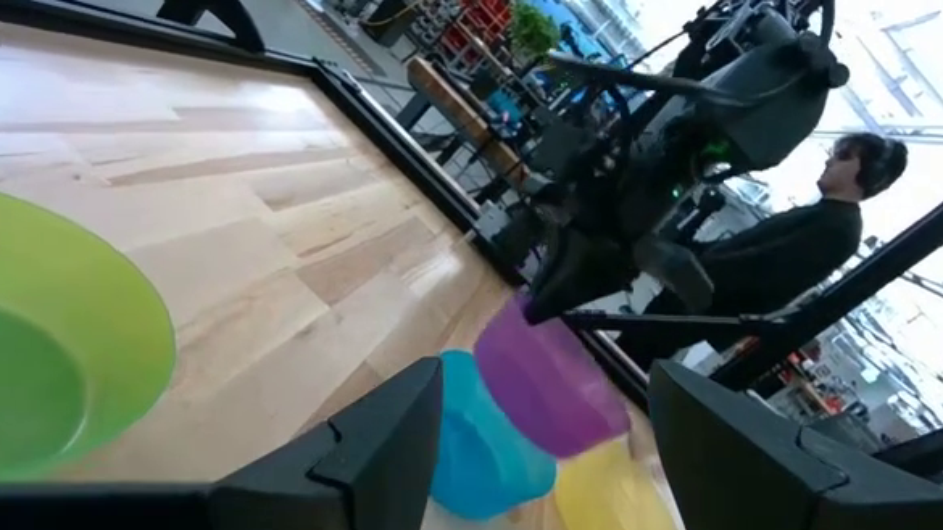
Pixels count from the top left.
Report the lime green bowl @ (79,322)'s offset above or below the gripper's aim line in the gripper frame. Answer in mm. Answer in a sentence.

For the arm to point straight at the lime green bowl @ (79,322), its up/down shift in the end effector's frame is 31 mm down.

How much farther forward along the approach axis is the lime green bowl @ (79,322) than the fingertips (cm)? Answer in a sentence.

For the fingertips to be even with the lime green bowl @ (79,322), the arm must advance 10.6 cm.

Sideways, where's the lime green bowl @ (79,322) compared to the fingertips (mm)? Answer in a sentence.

For the fingers to line up with the lime green bowl @ (79,322), the hand should shift 194 mm to the left.

